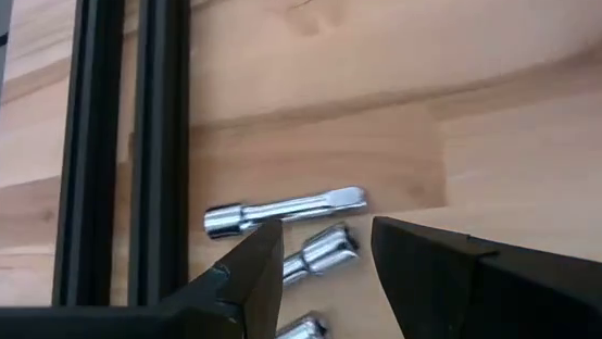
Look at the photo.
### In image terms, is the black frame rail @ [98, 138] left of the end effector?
yes

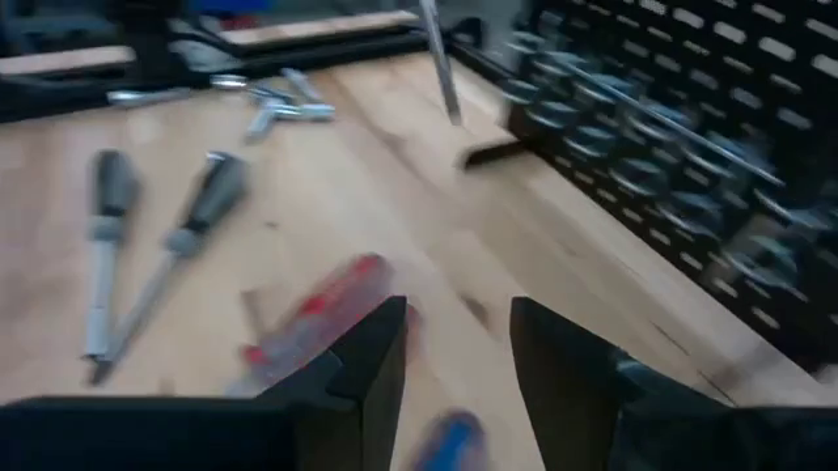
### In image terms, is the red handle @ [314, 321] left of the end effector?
yes

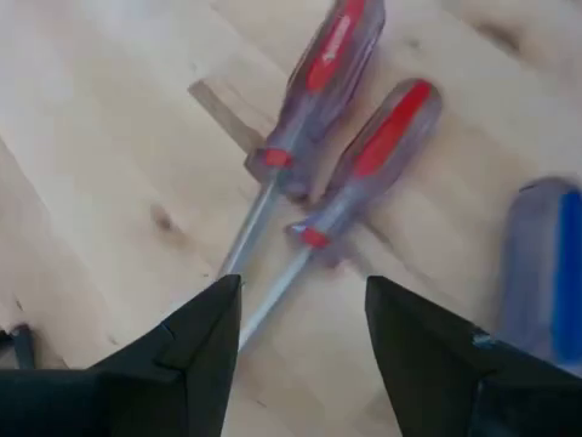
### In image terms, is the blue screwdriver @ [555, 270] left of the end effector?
no

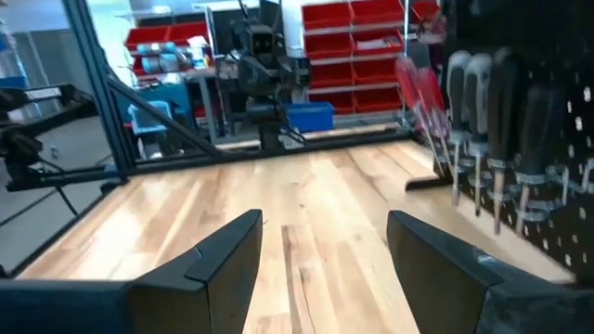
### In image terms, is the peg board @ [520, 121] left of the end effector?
no

